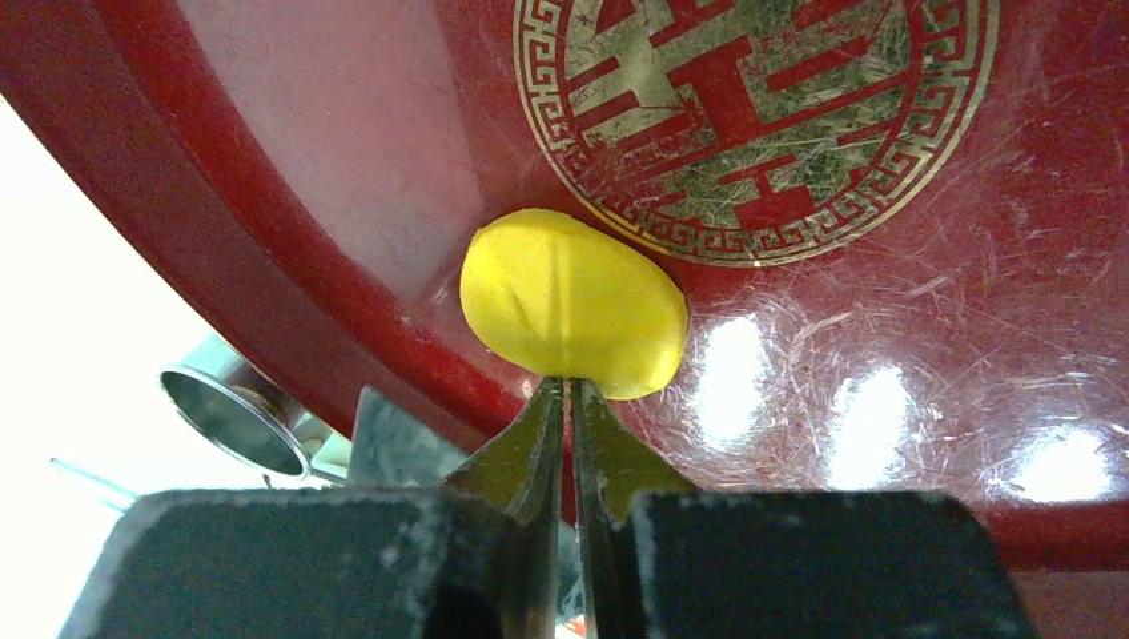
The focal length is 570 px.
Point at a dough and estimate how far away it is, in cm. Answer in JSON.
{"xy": [574, 306], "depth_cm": 12.6}
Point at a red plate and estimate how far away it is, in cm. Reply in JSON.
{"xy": [848, 153], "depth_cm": 8.9}
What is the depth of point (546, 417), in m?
0.111
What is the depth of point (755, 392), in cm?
13.3
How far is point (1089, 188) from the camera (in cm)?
8.0
